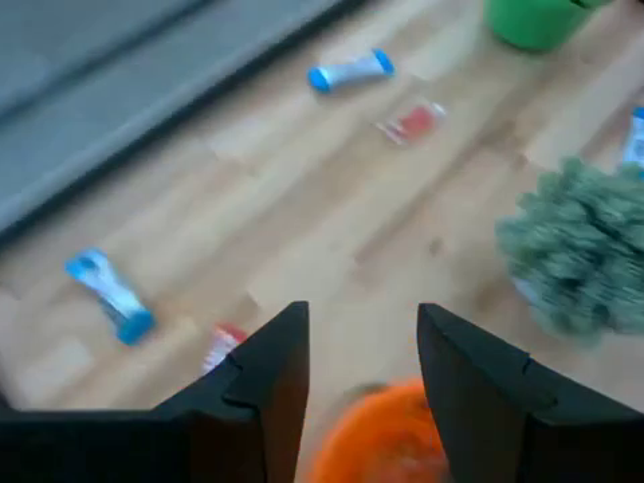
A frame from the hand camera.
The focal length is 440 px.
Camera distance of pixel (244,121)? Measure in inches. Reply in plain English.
The estimated depth of pixel (244,121) from the camera is 18.8 inches.
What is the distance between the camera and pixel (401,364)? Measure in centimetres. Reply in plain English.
From where the picture was taken, pixel (401,364) is about 38.1 centimetres away.
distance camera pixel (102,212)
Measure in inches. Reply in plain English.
The z-distance from the camera to pixel (102,212) is 16.9 inches.
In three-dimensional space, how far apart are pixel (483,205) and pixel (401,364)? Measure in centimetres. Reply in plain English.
Pixel (483,205) and pixel (401,364) are 18.6 centimetres apart.
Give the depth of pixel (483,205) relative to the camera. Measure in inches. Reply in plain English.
The estimated depth of pixel (483,205) from the camera is 17.6 inches.
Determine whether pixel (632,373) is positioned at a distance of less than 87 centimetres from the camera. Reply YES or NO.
YES.
